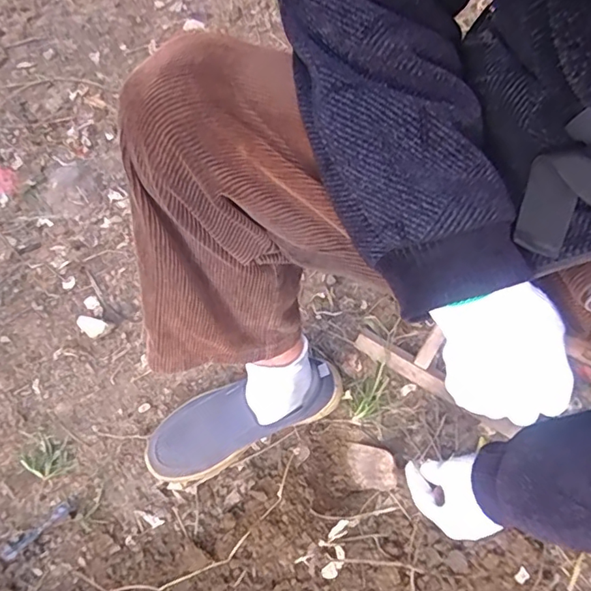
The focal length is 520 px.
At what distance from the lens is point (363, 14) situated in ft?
1.083

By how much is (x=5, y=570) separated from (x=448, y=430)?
623 mm

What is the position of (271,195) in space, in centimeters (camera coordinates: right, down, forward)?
(-1.8, -7.2, 37.5)

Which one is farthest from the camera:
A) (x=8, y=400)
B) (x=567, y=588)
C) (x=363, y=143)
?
(x=8, y=400)

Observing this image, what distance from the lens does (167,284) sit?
0.461 meters

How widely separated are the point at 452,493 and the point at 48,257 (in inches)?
27.21

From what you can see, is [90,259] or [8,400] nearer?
[8,400]

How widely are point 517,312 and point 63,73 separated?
3.059ft

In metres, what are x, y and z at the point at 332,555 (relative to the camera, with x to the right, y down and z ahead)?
(0.048, 0.338, 0.676)

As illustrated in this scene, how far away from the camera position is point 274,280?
0.486m

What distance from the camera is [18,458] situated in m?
0.724

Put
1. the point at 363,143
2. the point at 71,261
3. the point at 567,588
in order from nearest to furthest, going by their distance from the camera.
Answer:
the point at 363,143, the point at 567,588, the point at 71,261

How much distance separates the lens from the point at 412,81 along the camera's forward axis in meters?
0.344

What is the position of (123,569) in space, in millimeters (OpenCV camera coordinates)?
(-223, 355, 675)

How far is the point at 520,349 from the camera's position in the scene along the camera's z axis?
39.8 centimetres

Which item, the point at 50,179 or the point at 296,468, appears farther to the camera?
the point at 50,179

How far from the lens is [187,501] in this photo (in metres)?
0.712

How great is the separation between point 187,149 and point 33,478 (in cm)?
58.6

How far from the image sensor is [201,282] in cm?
48.1

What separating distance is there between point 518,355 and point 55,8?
107.4 centimetres

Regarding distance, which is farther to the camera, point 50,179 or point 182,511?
point 50,179

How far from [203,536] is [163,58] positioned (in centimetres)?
59.0

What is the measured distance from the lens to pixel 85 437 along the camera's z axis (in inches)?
29.20
